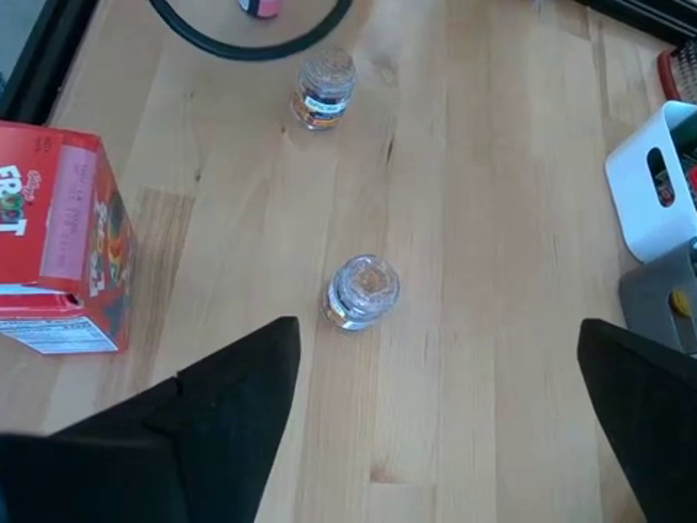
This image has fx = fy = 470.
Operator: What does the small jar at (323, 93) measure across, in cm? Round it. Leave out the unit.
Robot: 4
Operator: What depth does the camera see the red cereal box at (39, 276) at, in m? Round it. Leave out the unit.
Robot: 0.17
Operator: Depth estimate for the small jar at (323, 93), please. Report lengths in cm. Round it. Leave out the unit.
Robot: 34
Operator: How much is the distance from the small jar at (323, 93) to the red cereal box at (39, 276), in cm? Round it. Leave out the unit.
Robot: 22
